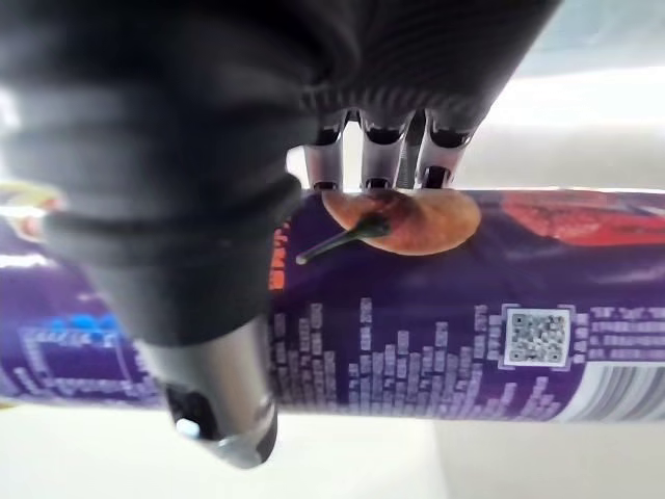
> Distance of the spot at x=259, y=435 from the lens? Answer in cm.
Somewhere near 7.7 centimeters.
> Tell me whether the spot at x=456, y=284 is closer to the camera than the spot at x=167, y=171.
No
> Which is closer to the camera if you compare the spot at x=101, y=272 and the spot at x=439, y=372?
The nearer one is the spot at x=101, y=272.
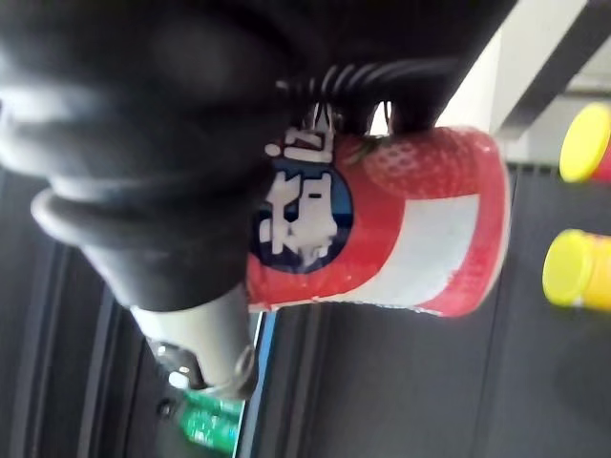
> Distance of the spot at x=213, y=240 from the lens? Answer in cm.
Somewhere near 6.3 centimeters.
> Which is closer to the camera if you compare the spot at x=410, y=211 and the spot at x=462, y=38?
The nearer one is the spot at x=462, y=38.
